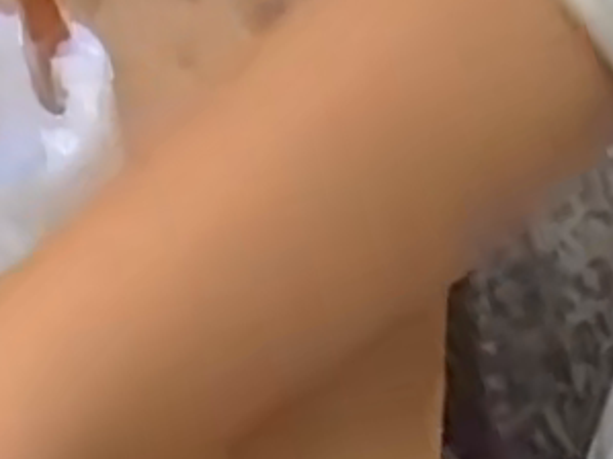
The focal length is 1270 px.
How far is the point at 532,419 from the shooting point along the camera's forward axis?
23.24 inches

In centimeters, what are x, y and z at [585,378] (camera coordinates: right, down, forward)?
(11.9, 6.3, 57.2)

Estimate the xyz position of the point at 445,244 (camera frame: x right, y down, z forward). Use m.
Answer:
(0.035, 0.003, 0.334)

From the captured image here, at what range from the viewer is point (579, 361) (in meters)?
0.572

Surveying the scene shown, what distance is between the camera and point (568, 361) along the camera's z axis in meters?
0.581

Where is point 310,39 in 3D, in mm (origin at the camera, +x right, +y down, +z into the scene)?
(1, -47, 312)

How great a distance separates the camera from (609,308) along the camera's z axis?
21.74 inches

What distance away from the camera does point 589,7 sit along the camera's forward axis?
323 millimetres

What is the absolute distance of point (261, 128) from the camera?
0.976 ft

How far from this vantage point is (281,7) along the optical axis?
459 mm

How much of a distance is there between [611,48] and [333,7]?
0.073 m

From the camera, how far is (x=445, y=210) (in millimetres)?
329

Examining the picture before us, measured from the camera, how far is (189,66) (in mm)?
444
